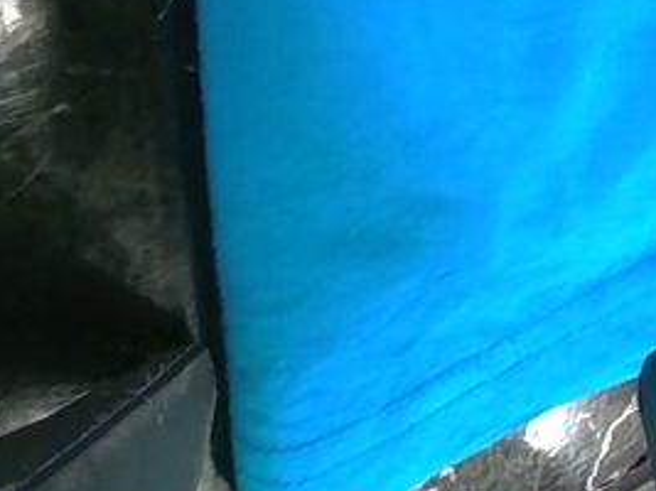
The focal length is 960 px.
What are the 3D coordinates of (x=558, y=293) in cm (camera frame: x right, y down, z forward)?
(4.5, 0.9, 18.4)

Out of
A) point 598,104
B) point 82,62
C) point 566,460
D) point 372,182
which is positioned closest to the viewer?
point 82,62

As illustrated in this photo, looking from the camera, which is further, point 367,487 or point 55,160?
point 367,487

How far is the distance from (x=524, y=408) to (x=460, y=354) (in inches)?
1.03

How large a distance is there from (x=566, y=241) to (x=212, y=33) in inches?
3.34

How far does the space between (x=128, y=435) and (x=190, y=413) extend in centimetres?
3.0

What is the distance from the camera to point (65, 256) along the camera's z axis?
13.5cm

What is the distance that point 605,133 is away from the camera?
0.173 m

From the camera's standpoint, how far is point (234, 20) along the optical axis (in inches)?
4.92

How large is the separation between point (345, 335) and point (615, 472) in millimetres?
127

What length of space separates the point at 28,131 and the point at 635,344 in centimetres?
13.7

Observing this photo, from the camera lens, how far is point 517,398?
18.6 cm

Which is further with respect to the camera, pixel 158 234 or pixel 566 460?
pixel 566 460

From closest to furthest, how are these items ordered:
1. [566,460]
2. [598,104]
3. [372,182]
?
[372,182], [598,104], [566,460]

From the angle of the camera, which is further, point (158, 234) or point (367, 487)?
point (367, 487)

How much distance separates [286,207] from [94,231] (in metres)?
0.027

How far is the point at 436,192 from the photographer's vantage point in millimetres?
154

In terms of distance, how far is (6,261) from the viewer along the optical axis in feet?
0.428

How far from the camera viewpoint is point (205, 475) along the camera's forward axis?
0.548 ft

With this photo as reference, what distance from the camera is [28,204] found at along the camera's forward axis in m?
0.128

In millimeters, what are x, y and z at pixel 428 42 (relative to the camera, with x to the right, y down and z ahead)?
(15, -30, 142)

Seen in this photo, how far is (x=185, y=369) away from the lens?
144 mm

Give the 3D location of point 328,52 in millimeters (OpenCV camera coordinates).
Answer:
(0, -27, 133)
